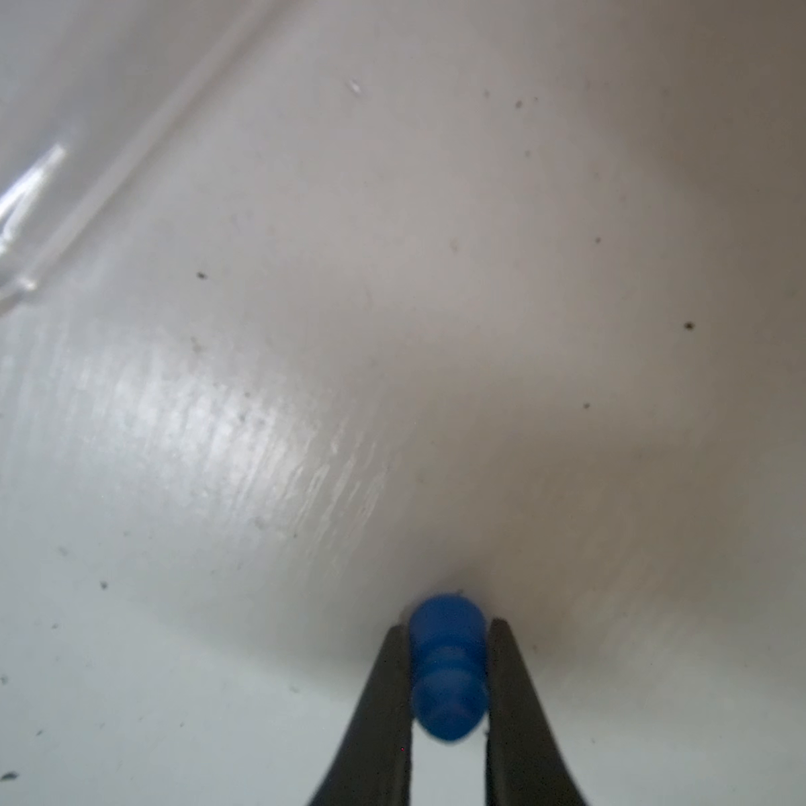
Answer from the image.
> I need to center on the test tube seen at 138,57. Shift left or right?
Left.
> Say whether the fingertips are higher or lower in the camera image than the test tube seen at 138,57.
Lower.
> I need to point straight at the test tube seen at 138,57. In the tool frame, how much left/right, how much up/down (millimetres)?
Left by 46 millimetres; up by 100 millimetres.
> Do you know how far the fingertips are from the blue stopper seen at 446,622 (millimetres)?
Roughly 8 millimetres.
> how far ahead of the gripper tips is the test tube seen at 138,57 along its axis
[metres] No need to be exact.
Roughly 0.02 metres.
